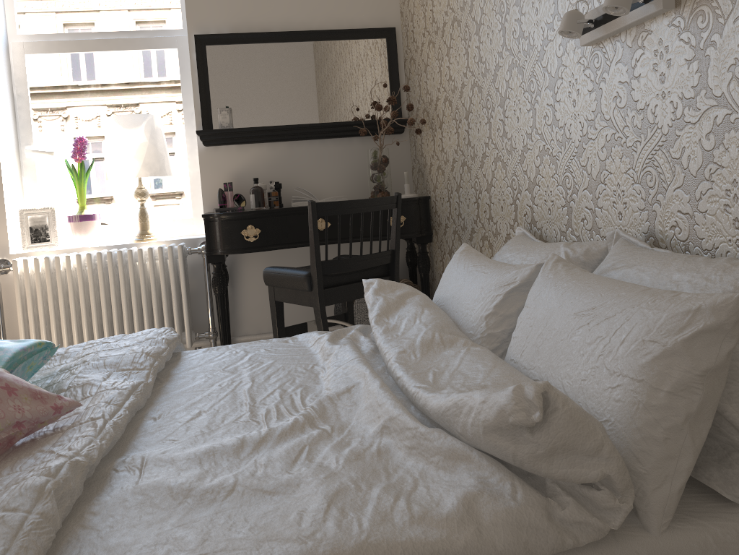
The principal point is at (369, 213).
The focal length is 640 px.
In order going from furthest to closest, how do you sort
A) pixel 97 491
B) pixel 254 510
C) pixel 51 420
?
pixel 51 420 → pixel 97 491 → pixel 254 510

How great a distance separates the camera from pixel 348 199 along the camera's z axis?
3440 mm

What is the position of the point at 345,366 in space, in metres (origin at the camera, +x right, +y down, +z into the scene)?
(-0.05, 0.33, 1.36)

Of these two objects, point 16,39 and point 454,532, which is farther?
point 16,39

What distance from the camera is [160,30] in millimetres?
3506

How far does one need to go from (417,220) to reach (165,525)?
236 centimetres

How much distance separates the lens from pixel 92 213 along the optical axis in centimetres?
346

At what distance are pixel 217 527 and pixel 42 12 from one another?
338 centimetres

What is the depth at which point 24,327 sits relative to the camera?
305 centimetres

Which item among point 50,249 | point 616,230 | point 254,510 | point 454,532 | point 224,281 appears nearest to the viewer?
point 454,532

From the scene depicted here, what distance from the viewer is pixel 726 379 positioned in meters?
0.85

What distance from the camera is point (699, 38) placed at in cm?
118

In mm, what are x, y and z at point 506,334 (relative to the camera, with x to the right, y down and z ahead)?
(307, 271, 1421)

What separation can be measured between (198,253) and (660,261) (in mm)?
2499

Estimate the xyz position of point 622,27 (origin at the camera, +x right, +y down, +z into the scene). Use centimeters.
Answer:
(55, -40, 138)

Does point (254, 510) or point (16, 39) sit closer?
point (254, 510)

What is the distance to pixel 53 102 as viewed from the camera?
3.41m

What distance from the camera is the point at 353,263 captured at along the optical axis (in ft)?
8.17

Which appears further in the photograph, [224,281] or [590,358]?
[224,281]

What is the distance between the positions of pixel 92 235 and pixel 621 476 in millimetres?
3051

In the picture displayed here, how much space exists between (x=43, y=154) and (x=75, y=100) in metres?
0.33

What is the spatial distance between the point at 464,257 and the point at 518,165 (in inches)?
17.1

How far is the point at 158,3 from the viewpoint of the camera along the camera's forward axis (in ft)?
11.5
